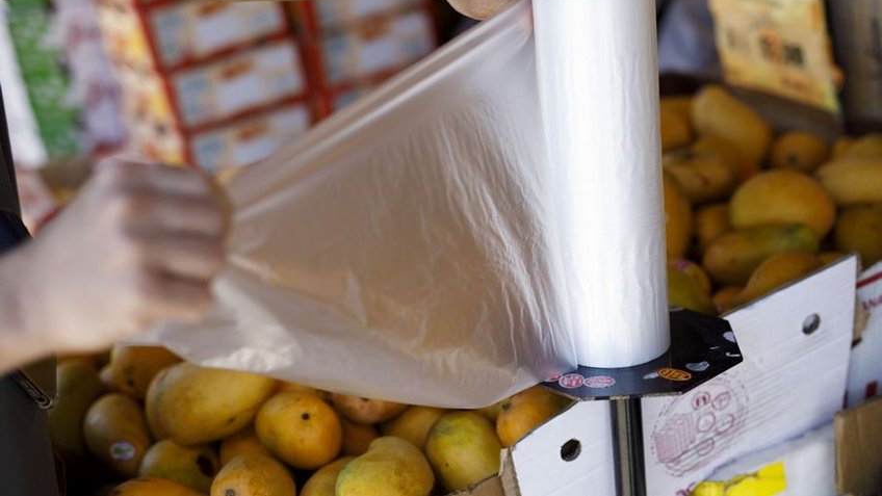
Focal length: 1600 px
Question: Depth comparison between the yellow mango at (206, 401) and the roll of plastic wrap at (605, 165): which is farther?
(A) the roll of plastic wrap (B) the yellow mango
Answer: (B)

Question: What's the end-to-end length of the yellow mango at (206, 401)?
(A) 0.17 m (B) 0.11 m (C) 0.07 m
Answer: (B)

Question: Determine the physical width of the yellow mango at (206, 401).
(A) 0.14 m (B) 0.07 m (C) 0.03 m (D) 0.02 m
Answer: (B)

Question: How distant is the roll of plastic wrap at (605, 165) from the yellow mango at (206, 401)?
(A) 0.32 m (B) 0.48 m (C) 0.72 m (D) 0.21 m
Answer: (B)

